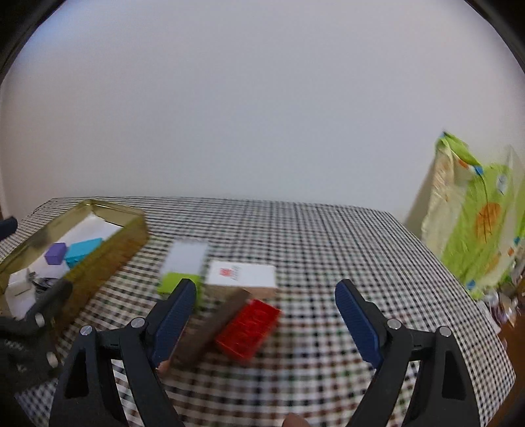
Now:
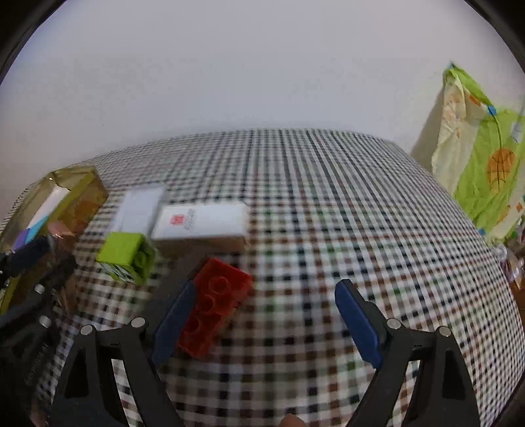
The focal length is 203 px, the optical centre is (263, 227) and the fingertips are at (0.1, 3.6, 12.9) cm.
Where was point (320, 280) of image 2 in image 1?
[325, 318]
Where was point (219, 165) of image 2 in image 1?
[247, 231]
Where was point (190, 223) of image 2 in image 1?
[236, 276]
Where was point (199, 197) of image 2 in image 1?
[234, 255]
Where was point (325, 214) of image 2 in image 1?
[329, 275]
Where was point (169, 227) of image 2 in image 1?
[219, 277]
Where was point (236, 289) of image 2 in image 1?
[270, 319]
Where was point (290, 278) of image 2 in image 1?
[304, 317]
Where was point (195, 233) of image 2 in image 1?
[241, 283]
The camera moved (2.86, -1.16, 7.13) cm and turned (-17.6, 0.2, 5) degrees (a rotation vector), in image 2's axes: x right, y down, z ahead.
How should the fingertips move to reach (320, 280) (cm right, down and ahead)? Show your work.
Match in image 1: (325, 318)
Lens distortion: too large to triangulate
Depth by eye ≈ 14.8 cm
Right of the camera ≈ 4.4 cm
Down from the camera ≈ 4.0 cm
From the fingertips = (right, down, depth) − fingertips = (4.4, 4.0, 14.8) − (0.1, 3.6, 12.9) = (4.3, 0.4, 1.9) cm
Between the fingers? no
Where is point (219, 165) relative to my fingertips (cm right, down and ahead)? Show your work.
Match in image 1: (247, 231)
Lens distortion: too large to triangulate
Depth by eye ≈ 27.1 cm
Right of the camera ≈ -6.1 cm
Down from the camera ≈ -8.7 cm
From the fingertips = (right, down, depth) − fingertips = (-6.1, -8.7, 27.1) − (0.1, 3.6, 12.9) = (-6.2, -12.3, 14.2) cm
Between the fingers? no
